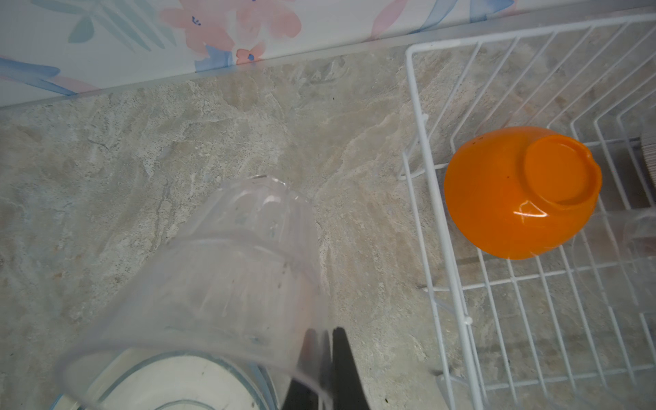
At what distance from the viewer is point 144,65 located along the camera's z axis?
282mm

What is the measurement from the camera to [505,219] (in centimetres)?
18.0

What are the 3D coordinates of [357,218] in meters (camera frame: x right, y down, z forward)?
(0.037, 0.008, 0.248)

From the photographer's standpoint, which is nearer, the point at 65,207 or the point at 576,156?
the point at 576,156

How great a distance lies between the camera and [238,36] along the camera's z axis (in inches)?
10.73

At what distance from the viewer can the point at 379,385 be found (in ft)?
0.72

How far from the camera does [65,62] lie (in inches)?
10.35

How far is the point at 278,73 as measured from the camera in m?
0.28

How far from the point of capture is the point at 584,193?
0.17 m

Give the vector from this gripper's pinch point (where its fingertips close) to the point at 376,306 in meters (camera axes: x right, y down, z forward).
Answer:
(0.055, 0.039, 0.138)

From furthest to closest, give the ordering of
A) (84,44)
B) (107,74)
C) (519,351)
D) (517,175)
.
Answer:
(107,74) > (84,44) > (519,351) > (517,175)

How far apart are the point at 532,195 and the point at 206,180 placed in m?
0.30

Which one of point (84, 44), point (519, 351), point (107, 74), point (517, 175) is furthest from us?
point (107, 74)

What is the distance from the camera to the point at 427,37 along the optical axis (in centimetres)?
29.5

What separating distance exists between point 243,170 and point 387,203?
0.543 ft

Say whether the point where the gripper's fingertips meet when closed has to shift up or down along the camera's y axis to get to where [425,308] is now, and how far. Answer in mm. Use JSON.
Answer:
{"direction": "down", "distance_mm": 41}

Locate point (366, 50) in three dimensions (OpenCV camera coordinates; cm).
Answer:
(5.5, -18.9, 28.8)

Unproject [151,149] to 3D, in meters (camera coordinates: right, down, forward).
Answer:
(-0.201, -0.068, 0.268)

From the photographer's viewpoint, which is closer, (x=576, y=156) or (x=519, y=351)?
(x=576, y=156)

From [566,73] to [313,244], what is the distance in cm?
36.0

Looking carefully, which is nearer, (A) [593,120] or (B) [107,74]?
(A) [593,120]

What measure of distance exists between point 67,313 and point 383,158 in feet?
1.21

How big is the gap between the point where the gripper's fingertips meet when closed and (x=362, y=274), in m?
0.15

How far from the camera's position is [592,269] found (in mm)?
232

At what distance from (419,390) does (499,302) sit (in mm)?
113

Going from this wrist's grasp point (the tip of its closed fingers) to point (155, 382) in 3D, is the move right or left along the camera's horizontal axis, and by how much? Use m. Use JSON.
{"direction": "left", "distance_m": 0.103}

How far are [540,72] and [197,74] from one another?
42.2cm
